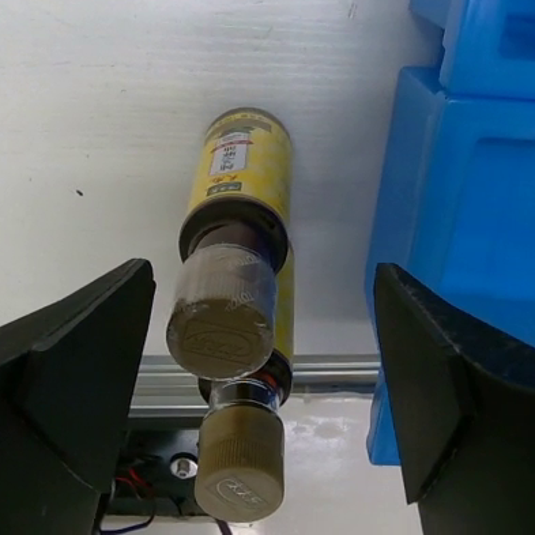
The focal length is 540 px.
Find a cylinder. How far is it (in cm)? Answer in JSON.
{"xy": [233, 242], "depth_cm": 15.7}
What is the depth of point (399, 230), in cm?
22.7
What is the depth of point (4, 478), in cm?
7.3
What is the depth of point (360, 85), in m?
0.260
